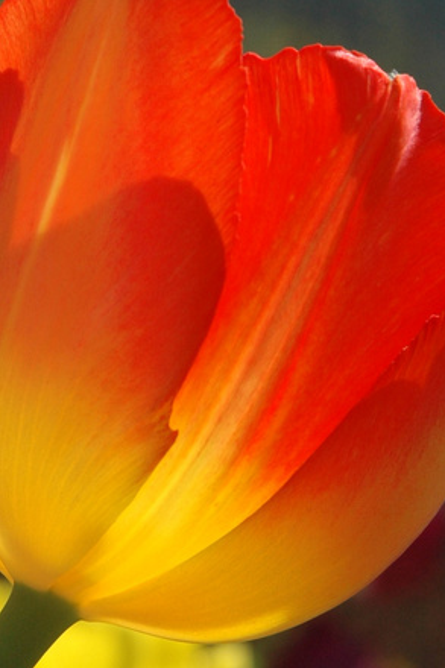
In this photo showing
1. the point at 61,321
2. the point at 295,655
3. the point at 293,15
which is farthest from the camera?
the point at 293,15

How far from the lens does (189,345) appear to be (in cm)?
21

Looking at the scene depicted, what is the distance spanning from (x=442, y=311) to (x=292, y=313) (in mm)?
22

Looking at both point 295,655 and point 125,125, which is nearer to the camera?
point 125,125

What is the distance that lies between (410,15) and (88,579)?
19.8 meters

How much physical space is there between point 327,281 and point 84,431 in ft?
0.14

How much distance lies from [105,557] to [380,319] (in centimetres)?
5

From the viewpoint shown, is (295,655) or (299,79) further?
(295,655)

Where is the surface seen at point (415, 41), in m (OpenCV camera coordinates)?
(2.34, -3.54, 18.17)

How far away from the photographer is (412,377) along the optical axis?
0.69ft

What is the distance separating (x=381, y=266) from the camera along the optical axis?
0.22 metres

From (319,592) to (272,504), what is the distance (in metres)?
0.01

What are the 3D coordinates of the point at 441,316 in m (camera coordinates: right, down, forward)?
(0.03, 0.00, 0.21)

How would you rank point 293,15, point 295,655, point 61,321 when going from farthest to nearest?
point 293,15 > point 295,655 > point 61,321

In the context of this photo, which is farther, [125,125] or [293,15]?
[293,15]

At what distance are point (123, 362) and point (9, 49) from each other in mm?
49

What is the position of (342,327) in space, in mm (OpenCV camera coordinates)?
(18, -1, 217)

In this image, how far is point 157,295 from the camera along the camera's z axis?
21 centimetres

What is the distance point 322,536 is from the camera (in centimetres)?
21

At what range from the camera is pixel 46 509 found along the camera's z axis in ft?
0.69

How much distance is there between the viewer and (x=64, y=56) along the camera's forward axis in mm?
215

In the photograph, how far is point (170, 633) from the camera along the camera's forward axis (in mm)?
219

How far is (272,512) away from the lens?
0.21 metres
